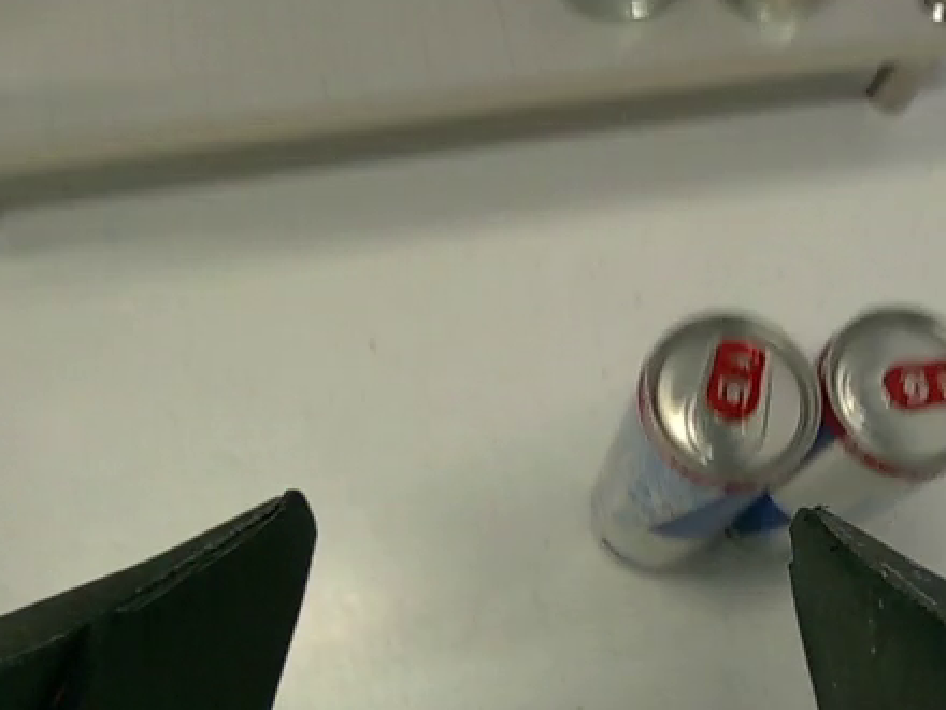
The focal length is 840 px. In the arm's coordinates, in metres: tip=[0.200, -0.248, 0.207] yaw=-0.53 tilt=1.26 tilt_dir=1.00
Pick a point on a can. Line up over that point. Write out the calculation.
Can: pixel (721, 422)
Spot straight below the gripper: (495, 652)
Offset right in the image ~ 0.055 m
Offset up in the image ~ 0.049 m
Image right, in the arm's axes = (cos(yaw), sin(yaw)) = (cos(-0.53), sin(-0.53)) = (0.863, -0.506)
Image up, in the arm's axes = (-sin(yaw), cos(yaw)) = (0.506, 0.863)
Move = offset right * image right + offset up * image up = 0.055 * (0.863, -0.506) + 0.049 * (0.506, 0.863) = (0.072, 0.014) m
New position = tip + move = (0.200, -0.248) + (0.072, 0.014) = (0.272, -0.234) m
Distance to move = sqrt(0.072**2 + 0.014**2) = 0.073 m
Already lined up (within 0.02 m)? 0.073 >= 0.02, so no
